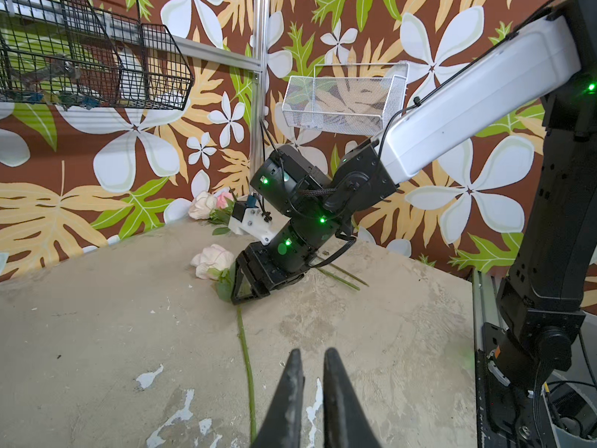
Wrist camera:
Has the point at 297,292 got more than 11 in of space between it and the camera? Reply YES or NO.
YES
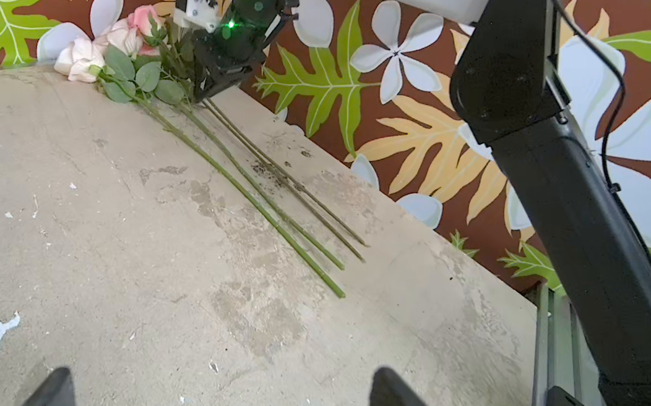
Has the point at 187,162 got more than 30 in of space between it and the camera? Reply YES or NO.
NO
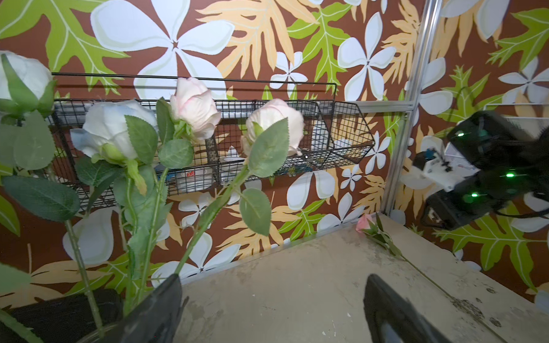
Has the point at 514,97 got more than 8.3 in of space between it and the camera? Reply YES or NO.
YES
